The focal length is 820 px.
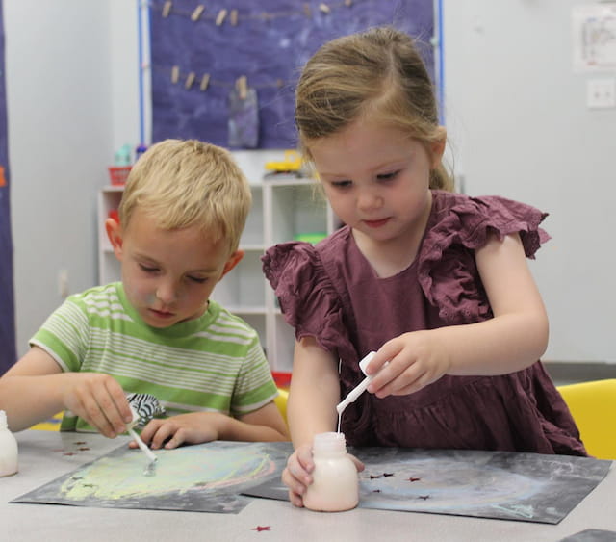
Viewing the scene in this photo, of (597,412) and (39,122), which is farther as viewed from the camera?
(39,122)

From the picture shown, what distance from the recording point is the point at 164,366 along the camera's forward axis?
1.28 meters

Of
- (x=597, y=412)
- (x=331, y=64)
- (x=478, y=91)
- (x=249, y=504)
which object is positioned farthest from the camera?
(x=478, y=91)

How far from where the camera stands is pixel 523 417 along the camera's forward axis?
1.04 m

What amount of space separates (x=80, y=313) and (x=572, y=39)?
2.68 m

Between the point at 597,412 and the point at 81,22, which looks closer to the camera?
the point at 597,412

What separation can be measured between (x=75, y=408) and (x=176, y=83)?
132 inches

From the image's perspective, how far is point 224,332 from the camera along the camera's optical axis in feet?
4.31

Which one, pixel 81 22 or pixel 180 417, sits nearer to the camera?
pixel 180 417

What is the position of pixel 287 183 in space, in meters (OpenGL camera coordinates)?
(-0.09, 0.39, -3.68)

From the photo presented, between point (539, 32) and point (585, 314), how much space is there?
1.16 m

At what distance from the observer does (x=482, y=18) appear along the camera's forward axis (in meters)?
3.42

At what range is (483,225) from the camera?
3.21 ft

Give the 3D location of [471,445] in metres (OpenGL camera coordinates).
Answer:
(0.21, -0.22, -1.05)

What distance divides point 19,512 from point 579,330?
9.54 feet

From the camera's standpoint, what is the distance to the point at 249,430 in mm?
1188

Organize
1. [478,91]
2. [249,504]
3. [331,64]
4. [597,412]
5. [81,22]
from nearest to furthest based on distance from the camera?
[249,504]
[331,64]
[597,412]
[478,91]
[81,22]

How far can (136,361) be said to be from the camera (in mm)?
1272

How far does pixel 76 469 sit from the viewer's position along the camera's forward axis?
0.91 metres

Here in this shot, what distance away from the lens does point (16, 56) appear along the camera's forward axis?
352cm

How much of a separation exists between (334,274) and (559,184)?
8.11 feet

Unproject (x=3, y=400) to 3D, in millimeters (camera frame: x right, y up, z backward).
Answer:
(-419, -177, -1124)
